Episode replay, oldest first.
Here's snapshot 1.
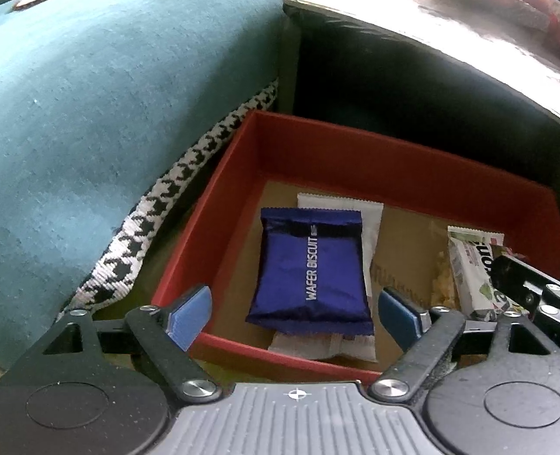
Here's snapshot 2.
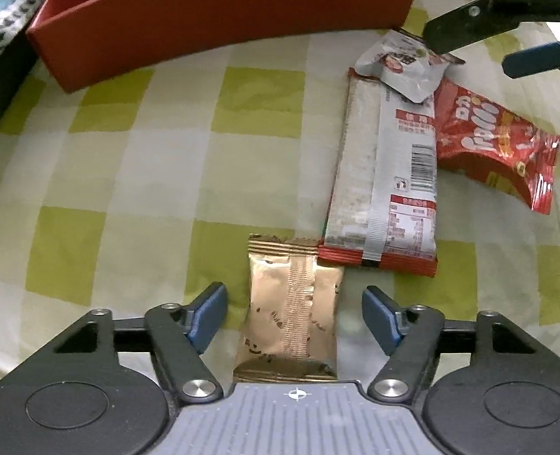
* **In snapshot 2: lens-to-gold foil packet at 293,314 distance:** 16 centimeters
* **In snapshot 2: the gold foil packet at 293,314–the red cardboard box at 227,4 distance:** 21 centimeters
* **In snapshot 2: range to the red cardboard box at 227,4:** 20 centimeters
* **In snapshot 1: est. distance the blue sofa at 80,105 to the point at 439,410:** 20 centimeters
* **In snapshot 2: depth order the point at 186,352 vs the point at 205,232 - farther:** The point at 205,232
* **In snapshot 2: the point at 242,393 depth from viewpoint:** 6 centimeters
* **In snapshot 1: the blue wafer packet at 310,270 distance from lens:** 21 centimeters
